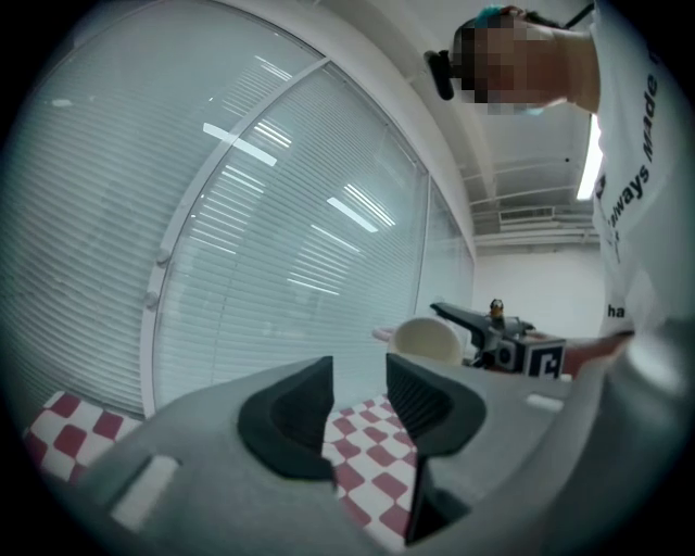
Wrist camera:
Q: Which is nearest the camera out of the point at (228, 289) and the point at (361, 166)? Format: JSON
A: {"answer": "point at (228, 289)"}
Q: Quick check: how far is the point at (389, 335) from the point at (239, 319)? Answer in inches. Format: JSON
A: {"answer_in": 15.7}
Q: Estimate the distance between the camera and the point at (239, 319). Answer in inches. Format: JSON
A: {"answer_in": 15.0}
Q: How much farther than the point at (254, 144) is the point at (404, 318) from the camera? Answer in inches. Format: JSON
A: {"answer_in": 22.3}
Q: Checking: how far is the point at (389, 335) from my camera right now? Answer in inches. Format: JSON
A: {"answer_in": 7.8}
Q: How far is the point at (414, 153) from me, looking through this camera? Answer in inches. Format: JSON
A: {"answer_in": 43.4}
